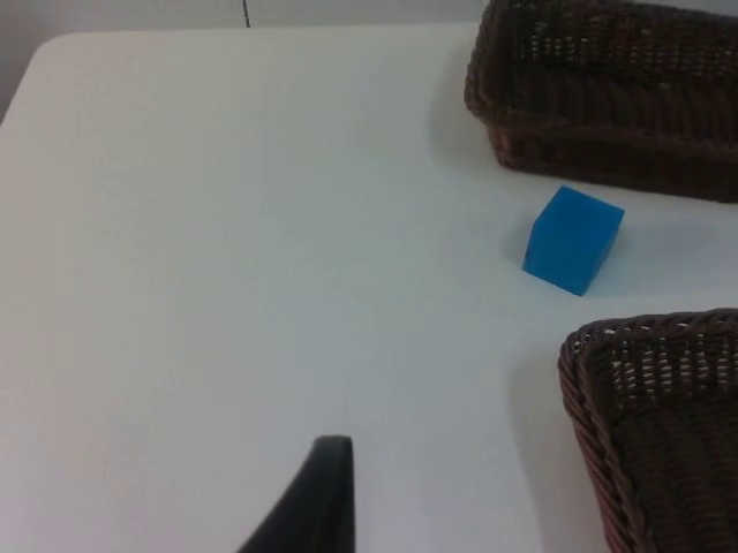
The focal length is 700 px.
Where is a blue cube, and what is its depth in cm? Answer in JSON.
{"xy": [574, 230], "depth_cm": 49.3}
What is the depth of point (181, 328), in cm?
50.0
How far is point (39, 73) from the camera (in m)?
0.69
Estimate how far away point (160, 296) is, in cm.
51.8
